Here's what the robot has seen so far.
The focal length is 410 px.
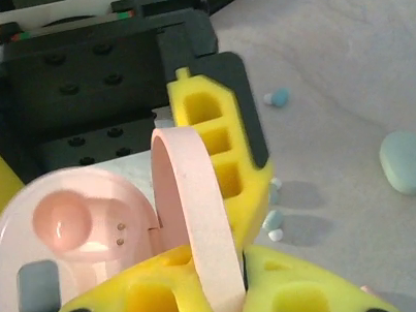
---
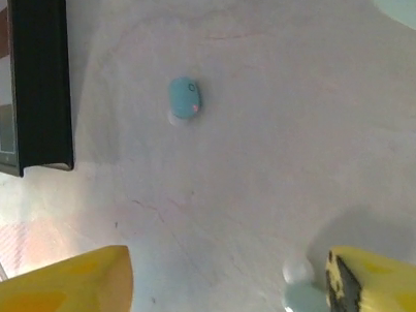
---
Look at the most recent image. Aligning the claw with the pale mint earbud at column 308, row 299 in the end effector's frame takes 3.2 cm to the right and 6.2 cm down.
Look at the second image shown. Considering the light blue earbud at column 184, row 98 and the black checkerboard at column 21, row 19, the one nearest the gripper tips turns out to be the light blue earbud.
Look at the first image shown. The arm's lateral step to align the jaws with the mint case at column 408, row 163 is 16.6 cm to the right.
